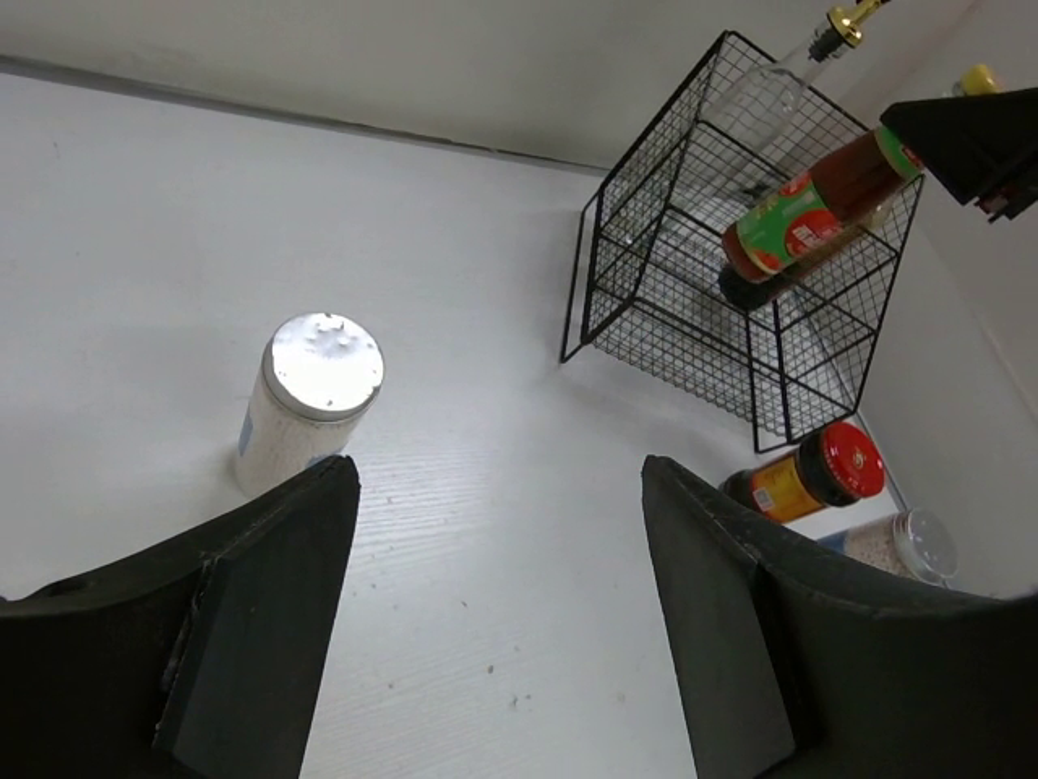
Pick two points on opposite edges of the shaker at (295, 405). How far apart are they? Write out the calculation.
Physical size ≈ 5.2 cm
Opposite edges: (252, 393), (356, 424)
Size in the image = √((356 - 252)² + (424 - 393)²) = 109 px
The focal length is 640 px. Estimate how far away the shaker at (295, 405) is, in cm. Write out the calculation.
Depth = focal length · physical size / size in the image = 640 · 5.2 / 109 = 30.5 cm
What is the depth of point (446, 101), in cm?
63.3
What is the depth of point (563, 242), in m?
0.665
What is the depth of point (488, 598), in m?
0.447
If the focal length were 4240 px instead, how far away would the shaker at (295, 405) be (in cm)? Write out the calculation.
Depth = focal length · physical size / size in the image = 4240 · 5.2 / 109 = 202.3 cm
